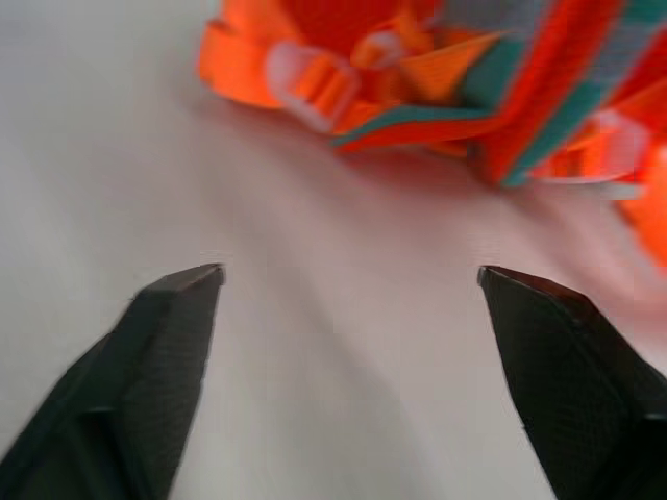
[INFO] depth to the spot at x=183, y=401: 75 mm.
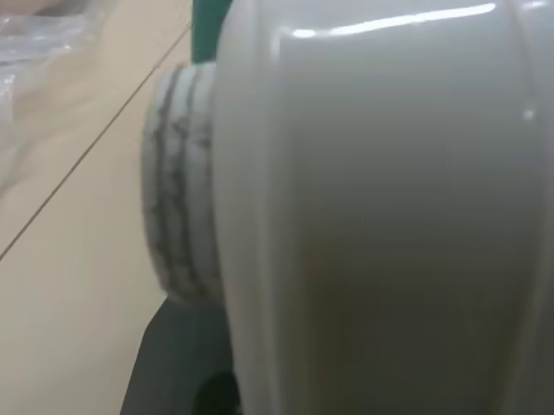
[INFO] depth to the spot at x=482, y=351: 45 mm.
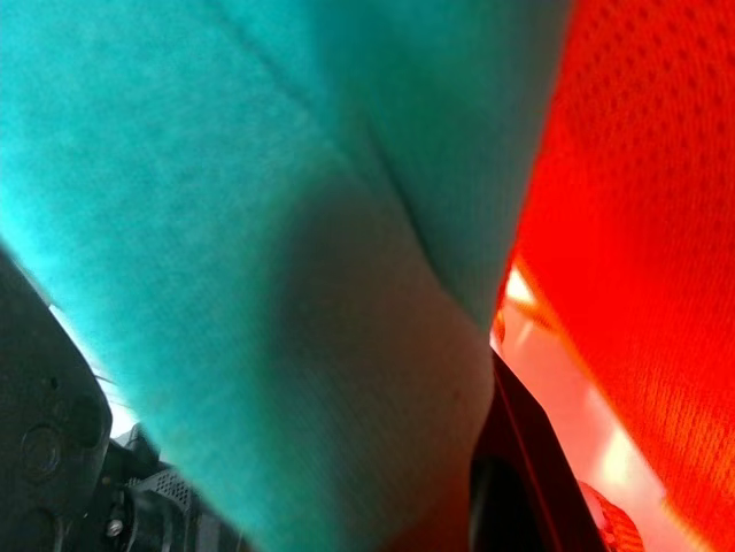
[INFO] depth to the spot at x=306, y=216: 58 mm.
